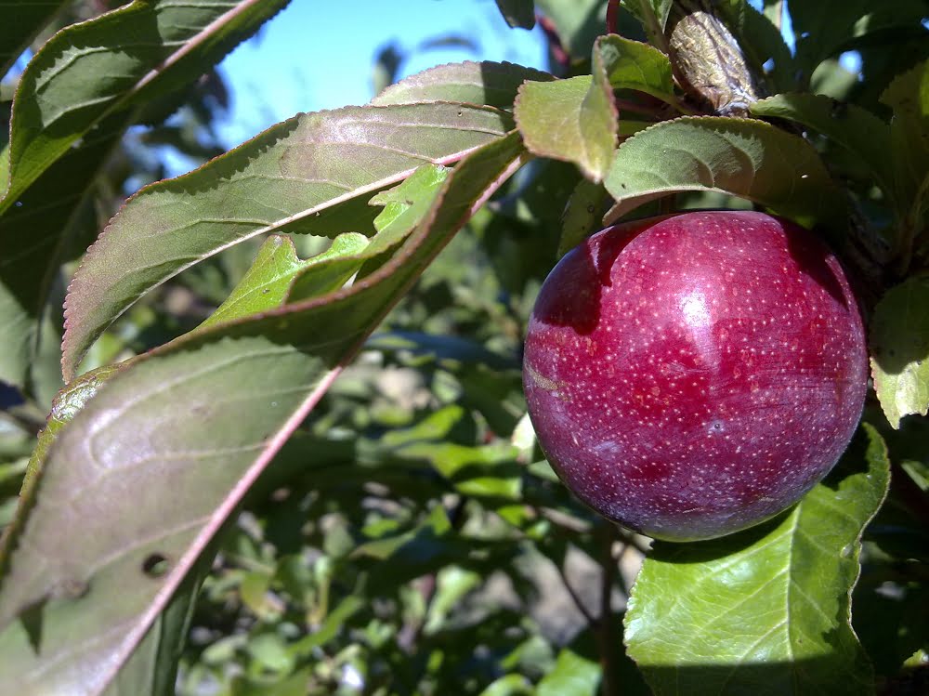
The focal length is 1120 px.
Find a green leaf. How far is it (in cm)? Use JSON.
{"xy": [263, 200], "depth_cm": 17.8}
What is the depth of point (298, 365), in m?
0.155
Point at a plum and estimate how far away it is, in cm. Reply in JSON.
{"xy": [696, 370], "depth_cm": 16.7}
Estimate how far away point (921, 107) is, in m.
0.163
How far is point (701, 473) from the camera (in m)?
0.171
